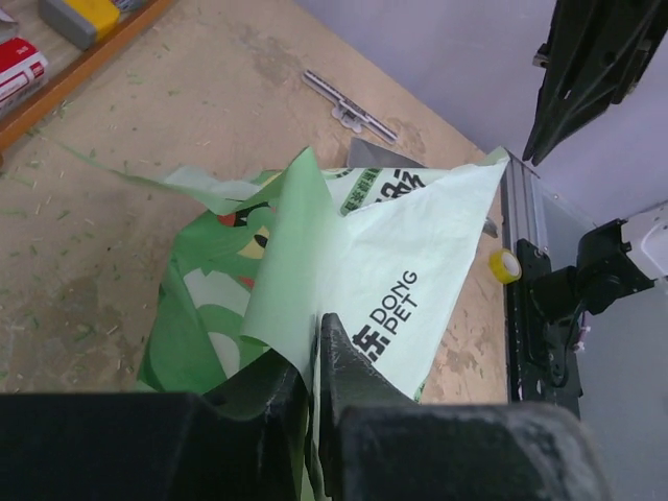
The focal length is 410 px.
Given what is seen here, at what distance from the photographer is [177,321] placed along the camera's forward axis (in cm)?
23.2

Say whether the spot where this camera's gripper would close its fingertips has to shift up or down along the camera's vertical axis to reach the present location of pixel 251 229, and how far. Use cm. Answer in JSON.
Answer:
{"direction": "up", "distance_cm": 4.0}

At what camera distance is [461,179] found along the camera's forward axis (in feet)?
0.794

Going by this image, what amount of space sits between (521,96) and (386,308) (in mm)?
612

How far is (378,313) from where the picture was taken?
172mm

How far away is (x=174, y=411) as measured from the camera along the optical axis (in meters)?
0.033

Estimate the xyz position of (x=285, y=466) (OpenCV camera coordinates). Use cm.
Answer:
(-0.9, 3.6, 6.9)

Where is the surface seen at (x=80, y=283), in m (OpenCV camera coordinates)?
(-0.178, 0.020, 0.277)

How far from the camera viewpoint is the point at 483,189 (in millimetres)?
242

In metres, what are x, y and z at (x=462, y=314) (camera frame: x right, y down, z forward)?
(0.149, 0.073, 0.490)

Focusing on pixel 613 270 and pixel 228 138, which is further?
pixel 613 270

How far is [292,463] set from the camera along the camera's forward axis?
8.1cm

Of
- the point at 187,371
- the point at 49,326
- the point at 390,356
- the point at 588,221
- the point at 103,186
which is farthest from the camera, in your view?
the point at 588,221

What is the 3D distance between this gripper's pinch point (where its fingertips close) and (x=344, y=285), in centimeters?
3.0

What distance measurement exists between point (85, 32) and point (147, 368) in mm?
287

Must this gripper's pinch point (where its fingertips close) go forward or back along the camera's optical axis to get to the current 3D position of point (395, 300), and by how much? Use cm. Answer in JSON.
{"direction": "forward", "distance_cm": 2.9}

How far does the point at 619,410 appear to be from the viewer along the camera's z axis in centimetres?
57.9

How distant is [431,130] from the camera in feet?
2.068

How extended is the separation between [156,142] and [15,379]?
211 millimetres

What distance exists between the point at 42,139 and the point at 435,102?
565mm

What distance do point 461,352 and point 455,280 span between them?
299mm

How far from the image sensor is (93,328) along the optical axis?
270 millimetres

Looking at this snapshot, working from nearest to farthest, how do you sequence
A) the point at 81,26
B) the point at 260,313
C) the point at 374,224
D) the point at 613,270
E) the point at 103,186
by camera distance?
the point at 260,313
the point at 374,224
the point at 103,186
the point at 81,26
the point at 613,270

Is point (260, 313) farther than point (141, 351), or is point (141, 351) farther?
point (141, 351)

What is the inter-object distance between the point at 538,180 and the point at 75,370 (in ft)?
2.532

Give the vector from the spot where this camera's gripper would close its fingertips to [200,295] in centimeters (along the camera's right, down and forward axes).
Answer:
(-7.0, -0.1, 8.2)

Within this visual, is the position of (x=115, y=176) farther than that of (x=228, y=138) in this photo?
No
